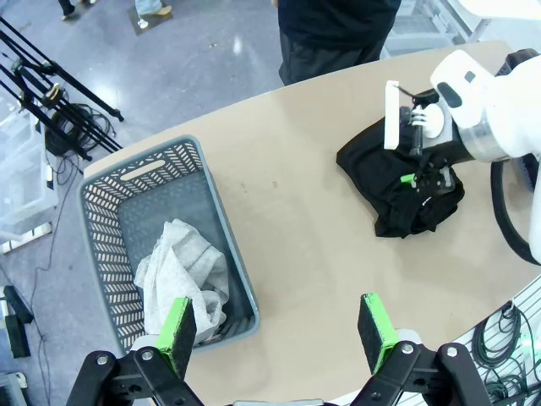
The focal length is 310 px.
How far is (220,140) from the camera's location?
1.891 ft

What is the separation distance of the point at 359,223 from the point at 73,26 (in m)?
2.710

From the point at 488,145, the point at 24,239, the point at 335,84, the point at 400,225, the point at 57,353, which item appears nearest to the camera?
the point at 488,145

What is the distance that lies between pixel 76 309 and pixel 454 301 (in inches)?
67.61

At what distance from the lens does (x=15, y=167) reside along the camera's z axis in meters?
1.530

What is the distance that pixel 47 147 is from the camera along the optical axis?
60.30 inches

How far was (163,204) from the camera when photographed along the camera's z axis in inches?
21.64

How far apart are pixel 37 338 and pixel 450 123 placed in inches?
84.06

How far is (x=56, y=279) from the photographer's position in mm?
1415

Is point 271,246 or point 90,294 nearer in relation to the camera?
point 271,246

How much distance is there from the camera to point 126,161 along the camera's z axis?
0.443 m

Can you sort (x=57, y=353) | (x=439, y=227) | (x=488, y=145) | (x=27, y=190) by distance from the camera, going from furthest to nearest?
(x=27, y=190) > (x=57, y=353) > (x=439, y=227) > (x=488, y=145)

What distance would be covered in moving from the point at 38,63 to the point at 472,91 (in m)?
1.380

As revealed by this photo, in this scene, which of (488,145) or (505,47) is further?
(505,47)

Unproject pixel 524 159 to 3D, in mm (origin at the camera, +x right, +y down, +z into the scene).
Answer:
(573, -99, 507)

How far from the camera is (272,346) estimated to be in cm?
48.9

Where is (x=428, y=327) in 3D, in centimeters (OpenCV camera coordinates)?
(29.6, 23.0, 47.9)

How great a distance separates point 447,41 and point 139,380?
2186 millimetres

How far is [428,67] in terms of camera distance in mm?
596

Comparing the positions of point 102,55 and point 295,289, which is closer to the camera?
point 295,289

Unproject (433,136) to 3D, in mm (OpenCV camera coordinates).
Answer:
(188, -76, 309)

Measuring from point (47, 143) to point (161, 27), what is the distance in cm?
107.5

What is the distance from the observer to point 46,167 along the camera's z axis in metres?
1.433
